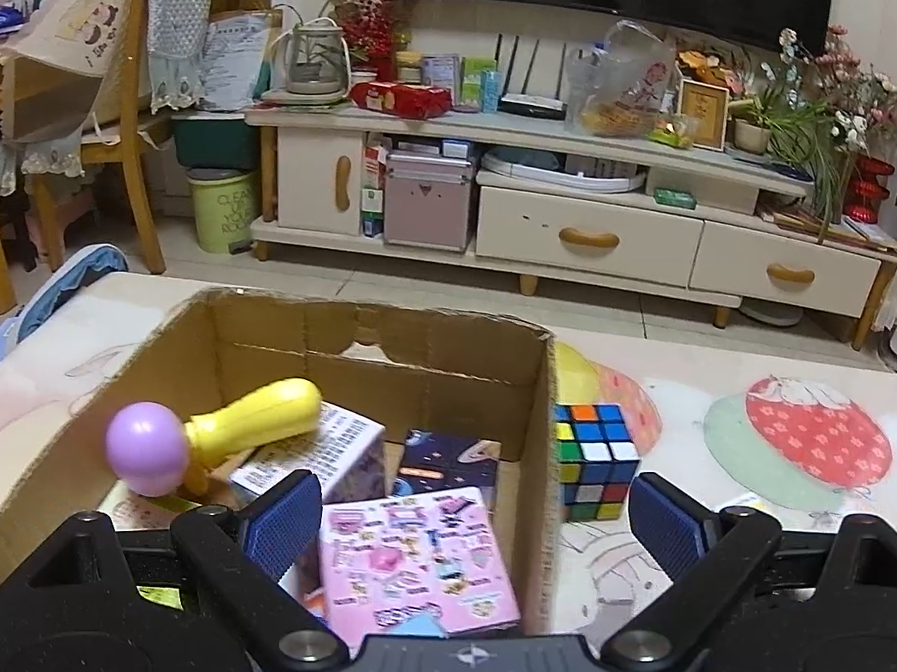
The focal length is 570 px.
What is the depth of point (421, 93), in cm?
115.5
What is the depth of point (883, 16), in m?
1.116
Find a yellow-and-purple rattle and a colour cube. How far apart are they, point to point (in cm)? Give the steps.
Yellow-and-purple rattle: pixel (157, 453), depth: about 19.3 cm
Colour cube: pixel (600, 460), depth: about 29.0 cm
Offset across the image: about 18.9 cm
Depth offset = 29.0 - 19.3 = 9.7 cm
Total distance = sqrt(offset across the image^2 + depth offset^2) = sqrt(18.9^2 + 9.7^2) = 21.2 cm
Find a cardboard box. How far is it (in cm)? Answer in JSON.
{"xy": [460, 373], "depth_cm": 30.7}
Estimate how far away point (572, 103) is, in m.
1.263
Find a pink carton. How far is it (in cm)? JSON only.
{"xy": [409, 564], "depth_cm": 18.6}
